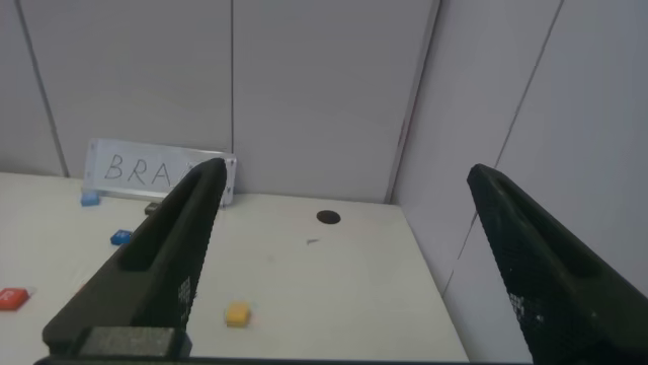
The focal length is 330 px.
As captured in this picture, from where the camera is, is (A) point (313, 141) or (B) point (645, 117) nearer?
(B) point (645, 117)

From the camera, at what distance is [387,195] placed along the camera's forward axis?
894 millimetres

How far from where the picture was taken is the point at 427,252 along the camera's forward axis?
2.364ft

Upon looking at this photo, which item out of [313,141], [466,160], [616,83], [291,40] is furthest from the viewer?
[313,141]

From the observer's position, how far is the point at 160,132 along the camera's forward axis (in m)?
0.761

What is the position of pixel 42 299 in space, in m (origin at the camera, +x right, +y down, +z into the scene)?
(-0.434, 0.176, 0.505)

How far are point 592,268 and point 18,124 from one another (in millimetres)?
1015

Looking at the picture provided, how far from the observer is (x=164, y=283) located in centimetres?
7.6

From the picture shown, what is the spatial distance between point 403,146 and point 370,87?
0.604 ft

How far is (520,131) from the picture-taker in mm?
460

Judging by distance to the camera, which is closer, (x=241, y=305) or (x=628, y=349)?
(x=628, y=349)

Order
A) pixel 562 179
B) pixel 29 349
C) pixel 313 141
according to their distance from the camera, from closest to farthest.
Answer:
pixel 562 179 → pixel 29 349 → pixel 313 141

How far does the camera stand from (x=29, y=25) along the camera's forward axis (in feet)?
2.115

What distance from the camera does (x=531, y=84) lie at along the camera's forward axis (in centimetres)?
44.4

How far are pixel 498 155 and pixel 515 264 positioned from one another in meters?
0.467

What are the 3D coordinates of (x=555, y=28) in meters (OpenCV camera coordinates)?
(0.293, -0.197, 0.407)

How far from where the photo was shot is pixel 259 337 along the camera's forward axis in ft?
1.639

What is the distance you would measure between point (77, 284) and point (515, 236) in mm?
655

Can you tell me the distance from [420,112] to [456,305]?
0.429 metres

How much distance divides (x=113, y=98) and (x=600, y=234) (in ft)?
2.878

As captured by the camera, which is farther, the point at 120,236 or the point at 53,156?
the point at 53,156

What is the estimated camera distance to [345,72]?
725mm

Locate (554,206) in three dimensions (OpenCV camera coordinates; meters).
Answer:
(0.286, 0.025, 0.400)
